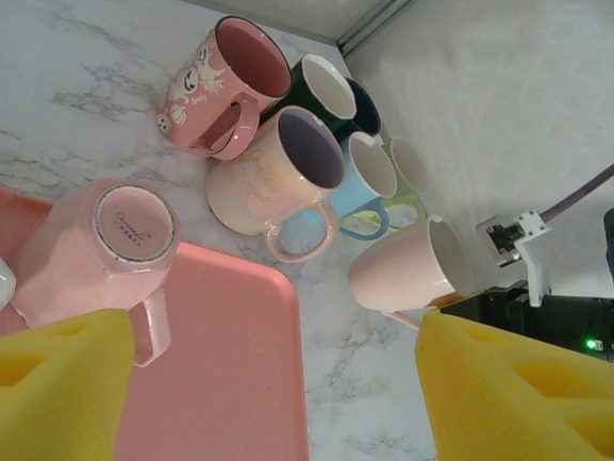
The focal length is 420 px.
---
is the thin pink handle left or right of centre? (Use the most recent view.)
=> Left.
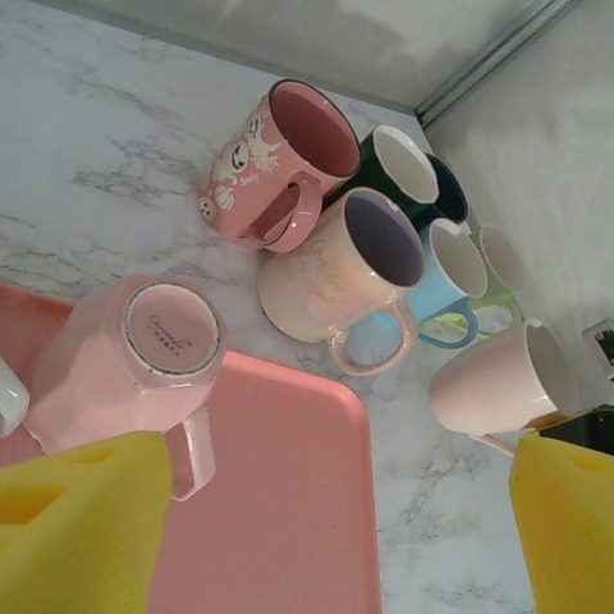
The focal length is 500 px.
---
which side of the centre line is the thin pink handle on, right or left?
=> Left.
